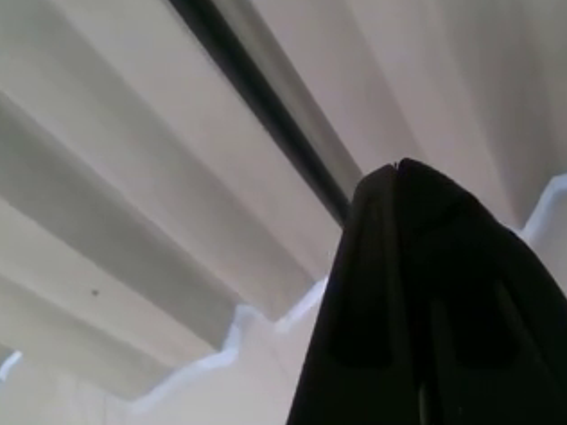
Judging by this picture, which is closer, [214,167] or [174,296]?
[214,167]

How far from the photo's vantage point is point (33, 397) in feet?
5.227

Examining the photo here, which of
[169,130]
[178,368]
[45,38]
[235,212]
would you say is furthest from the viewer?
[178,368]

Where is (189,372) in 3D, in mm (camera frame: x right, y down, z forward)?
(-218, 380, 1432)

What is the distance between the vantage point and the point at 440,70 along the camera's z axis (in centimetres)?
98.0

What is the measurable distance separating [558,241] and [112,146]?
35.37 inches

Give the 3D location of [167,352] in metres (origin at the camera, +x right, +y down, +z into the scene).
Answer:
(-0.262, 0.324, 1.399)

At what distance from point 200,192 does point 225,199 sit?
0.055 meters

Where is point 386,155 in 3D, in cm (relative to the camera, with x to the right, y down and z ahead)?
(20.3, -11.1, 112.2)

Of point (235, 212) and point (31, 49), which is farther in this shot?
point (235, 212)

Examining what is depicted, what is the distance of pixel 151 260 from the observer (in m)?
1.213

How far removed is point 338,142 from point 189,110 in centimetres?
31.8

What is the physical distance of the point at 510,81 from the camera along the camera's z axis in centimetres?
101.6

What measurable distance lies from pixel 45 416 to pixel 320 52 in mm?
1175

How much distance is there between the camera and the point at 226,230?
1.191 m

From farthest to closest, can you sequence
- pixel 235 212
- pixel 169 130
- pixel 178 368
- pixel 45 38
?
pixel 178 368 > pixel 235 212 > pixel 169 130 > pixel 45 38

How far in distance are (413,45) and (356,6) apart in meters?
0.129

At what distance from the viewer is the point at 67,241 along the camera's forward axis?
1.069 metres

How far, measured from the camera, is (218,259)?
123.8cm

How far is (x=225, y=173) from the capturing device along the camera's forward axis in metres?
1.072

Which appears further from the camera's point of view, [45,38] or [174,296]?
[174,296]

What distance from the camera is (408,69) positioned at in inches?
38.68

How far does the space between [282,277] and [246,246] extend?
0.143 metres
